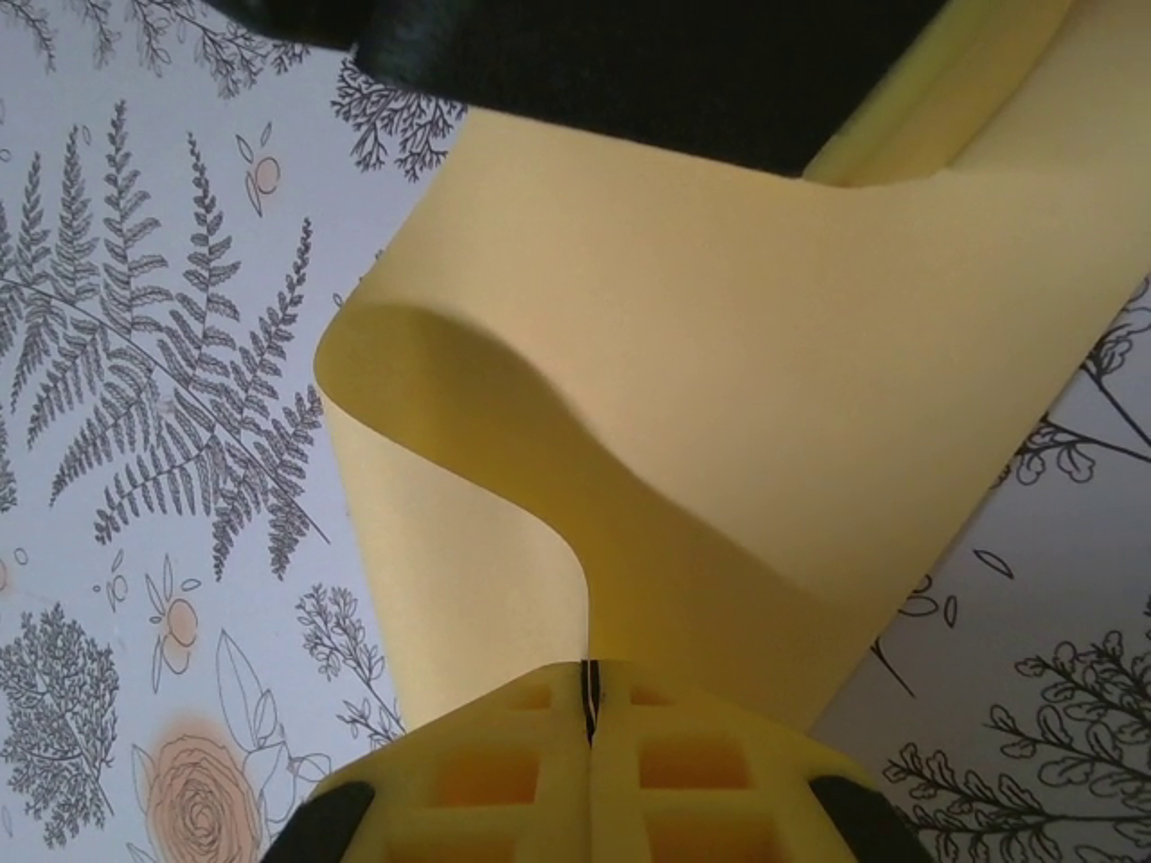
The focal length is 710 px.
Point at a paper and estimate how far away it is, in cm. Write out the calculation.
Pixel: (653, 346)
Opposite edges: (344, 472), (1094, 337)
Apparent size = √((1094 − 344)² + (472 − 337)²) = 762 px
True size ≈ 10.9 cm
Depth = focal length × true size ÷ apparent size = 710 × 10.9 ÷ 762 = 10.2 cm
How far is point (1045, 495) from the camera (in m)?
0.084
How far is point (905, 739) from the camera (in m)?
0.091
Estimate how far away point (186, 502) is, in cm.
15.6
